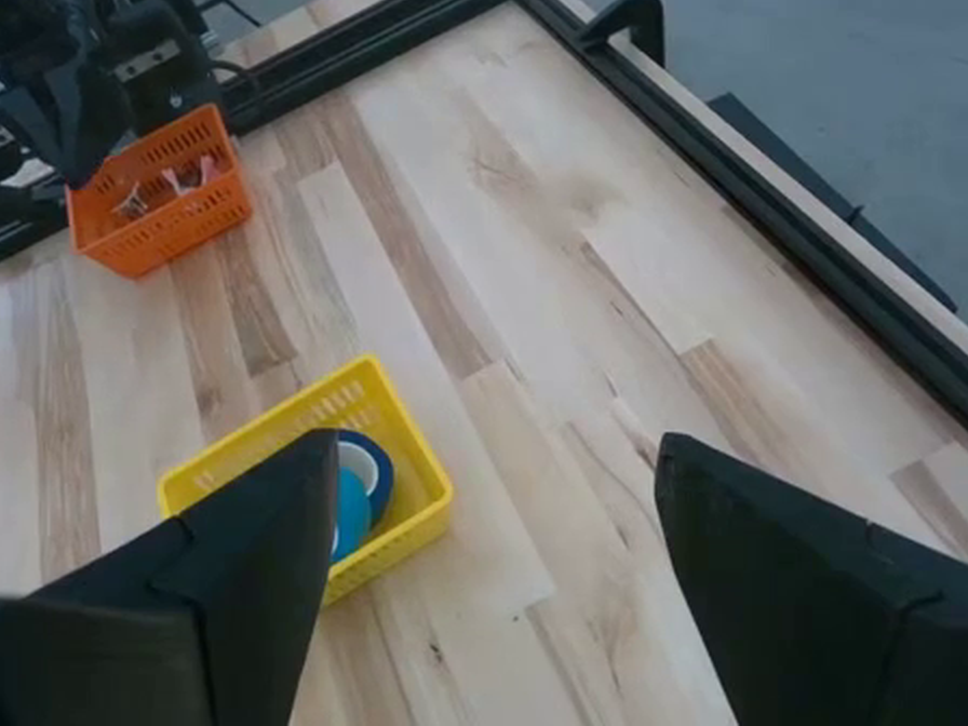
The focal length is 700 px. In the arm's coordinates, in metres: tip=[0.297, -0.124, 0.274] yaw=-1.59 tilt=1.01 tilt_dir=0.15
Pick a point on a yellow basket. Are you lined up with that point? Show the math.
Yellow basket: at (348, 400)
Where the gripper would land if lowered straight down: (612, 721)
Gap right in the picture ≈ -0.133 m
Gap up in the picture ≈ 0.179 m
Picture right, in the arm's axes = (cos(yaw), sin(yaw)) = (cos(-1.59), sin(-1.59)) = (-0.019, -1.000)
Picture up, in the arm's axes = (-sin(yaw), cos(yaw)) = (1.000, -0.019)
Move = gap right × picture right + gap up × picture up = -0.133 × (-0.019, -1.000) + 0.179 × (1.000, -0.019) = (0.182, 0.130) m
Target = tip + move = (0.297, -0.124) + (0.182, 0.130) = (0.479, 0.006) m
Distance to move = √(0.182² + 0.130²) = 0.224 m
Lined up (within 0.02 m)? 0.224 ≥ 0.02, so no
